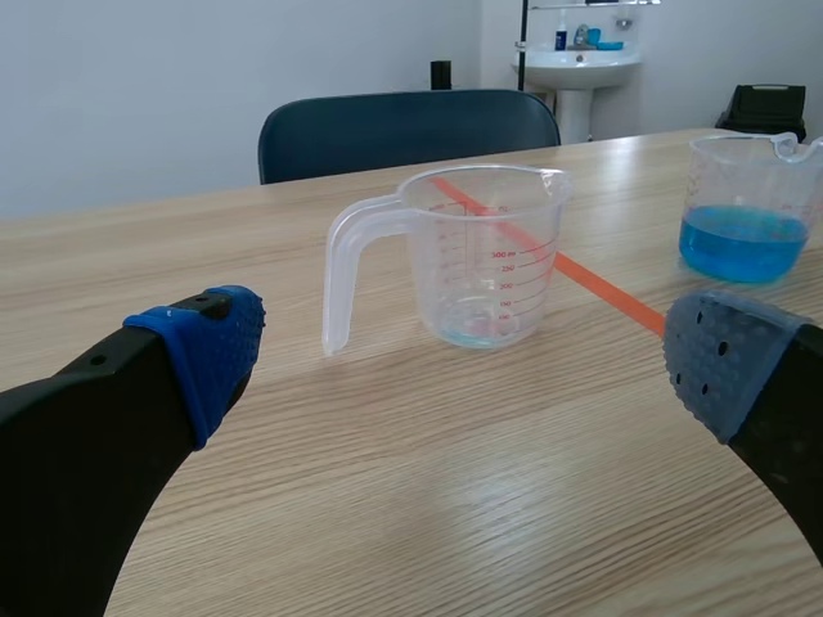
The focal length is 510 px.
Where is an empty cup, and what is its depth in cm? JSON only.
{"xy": [481, 257], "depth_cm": 25.4}
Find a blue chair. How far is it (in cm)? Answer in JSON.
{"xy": [405, 129], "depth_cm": 74.6}
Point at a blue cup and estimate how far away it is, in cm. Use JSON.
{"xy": [754, 205], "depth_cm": 32.4}
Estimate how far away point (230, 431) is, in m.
0.247
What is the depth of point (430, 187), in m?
0.301
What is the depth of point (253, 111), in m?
1.594
